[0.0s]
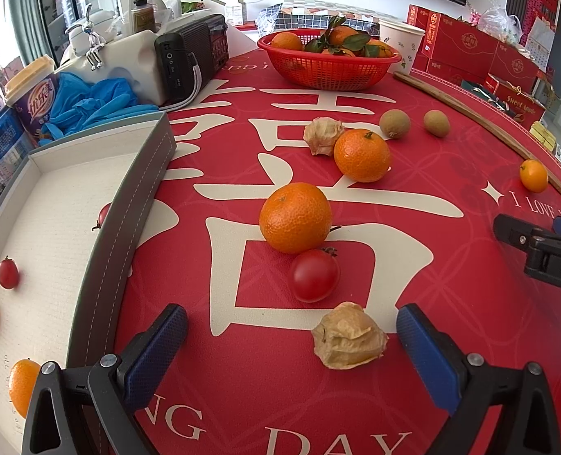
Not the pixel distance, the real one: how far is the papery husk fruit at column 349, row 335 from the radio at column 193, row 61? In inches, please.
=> ~10.2 inches
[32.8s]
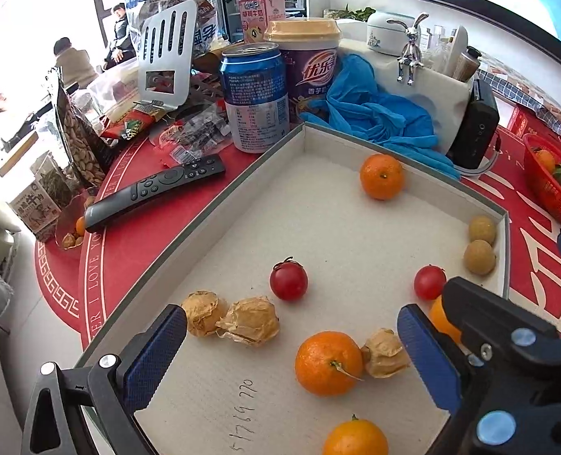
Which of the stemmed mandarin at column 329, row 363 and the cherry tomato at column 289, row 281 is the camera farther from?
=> The cherry tomato
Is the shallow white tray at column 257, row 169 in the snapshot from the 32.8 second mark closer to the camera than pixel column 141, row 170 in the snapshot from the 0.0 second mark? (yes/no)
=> No
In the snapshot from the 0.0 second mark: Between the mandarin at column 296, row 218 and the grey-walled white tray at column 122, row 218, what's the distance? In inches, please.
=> ~3.6 inches
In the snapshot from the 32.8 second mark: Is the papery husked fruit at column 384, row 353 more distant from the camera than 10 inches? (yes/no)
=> No
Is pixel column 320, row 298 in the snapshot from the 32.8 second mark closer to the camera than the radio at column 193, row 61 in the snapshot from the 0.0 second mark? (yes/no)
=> Yes
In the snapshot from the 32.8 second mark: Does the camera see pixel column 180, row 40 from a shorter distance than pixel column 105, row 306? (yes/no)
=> No
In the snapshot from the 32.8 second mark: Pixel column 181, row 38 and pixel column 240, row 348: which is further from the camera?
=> Pixel column 181, row 38
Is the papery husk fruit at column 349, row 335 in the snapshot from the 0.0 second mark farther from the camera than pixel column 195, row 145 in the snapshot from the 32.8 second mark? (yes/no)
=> No
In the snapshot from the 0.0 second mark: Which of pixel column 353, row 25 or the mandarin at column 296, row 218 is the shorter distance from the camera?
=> The mandarin at column 296, row 218
